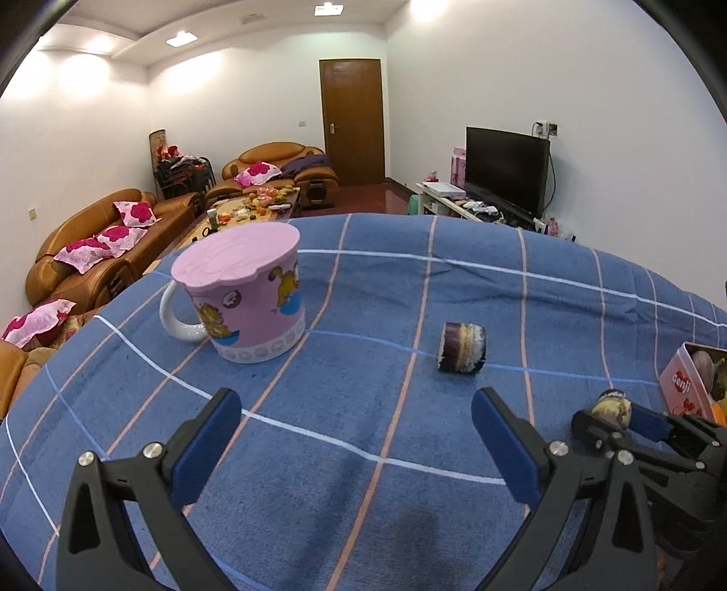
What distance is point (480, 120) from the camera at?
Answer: Around 1587 mm.
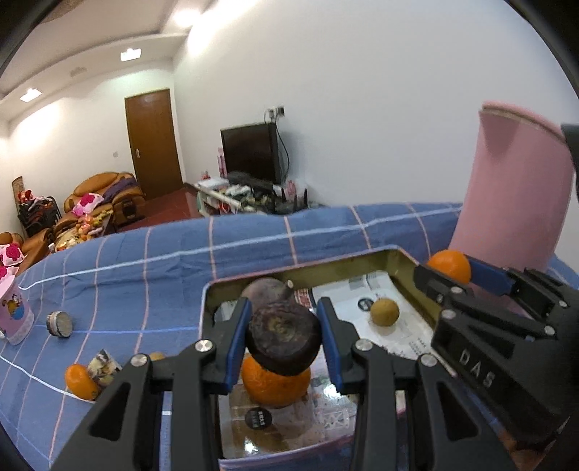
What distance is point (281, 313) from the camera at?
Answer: Around 102 mm.
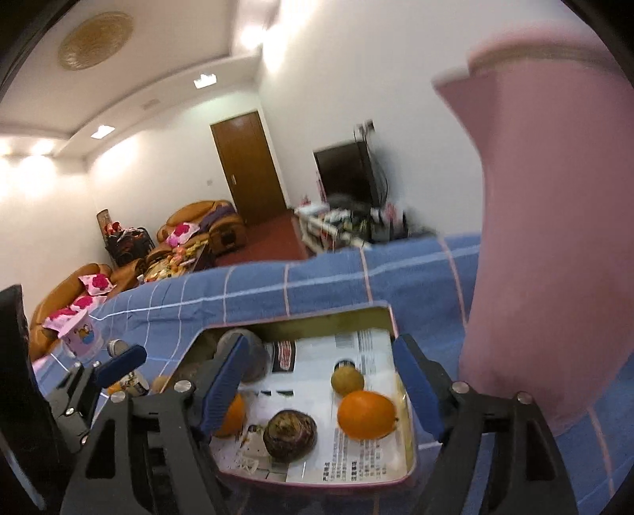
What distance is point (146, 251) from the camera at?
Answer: Around 3315 mm.
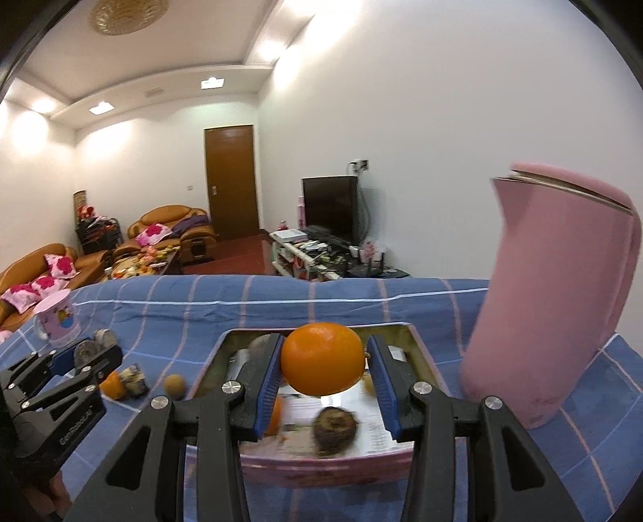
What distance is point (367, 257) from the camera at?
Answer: Around 1457 mm.
